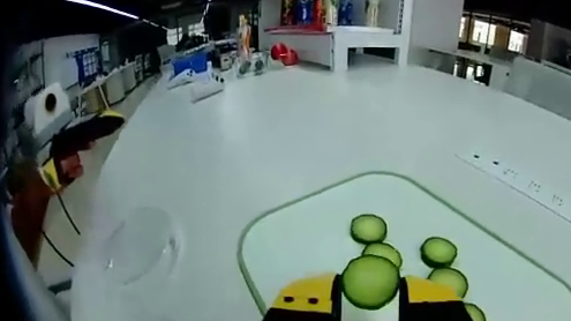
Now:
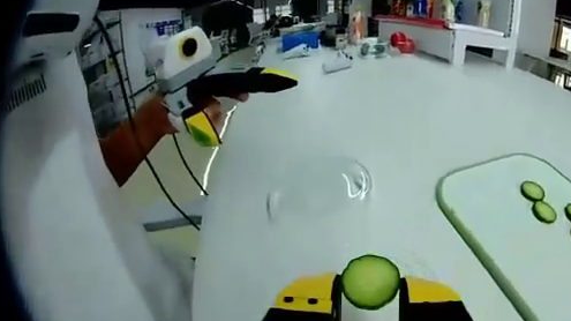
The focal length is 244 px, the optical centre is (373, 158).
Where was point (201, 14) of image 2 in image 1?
[116, 39]
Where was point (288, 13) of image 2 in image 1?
[201, 31]
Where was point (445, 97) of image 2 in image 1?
[304, 112]
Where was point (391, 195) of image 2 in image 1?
[196, 251]
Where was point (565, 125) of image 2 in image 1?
[454, 121]
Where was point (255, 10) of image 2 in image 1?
[169, 31]
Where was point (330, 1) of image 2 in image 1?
[241, 16]
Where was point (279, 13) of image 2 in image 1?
[192, 32]
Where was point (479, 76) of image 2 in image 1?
[363, 81]
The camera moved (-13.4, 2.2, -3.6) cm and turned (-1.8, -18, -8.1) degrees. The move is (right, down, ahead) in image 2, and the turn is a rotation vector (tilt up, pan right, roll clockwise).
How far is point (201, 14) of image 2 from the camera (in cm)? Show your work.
Match in image 1: (116, 39)
Lens distortion: too large to triangulate
Depth ~ 443.1 cm
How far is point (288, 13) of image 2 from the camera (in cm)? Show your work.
Match in image 1: (201, 31)
Lens distortion: too large to triangulate
Depth ~ 538.9 cm
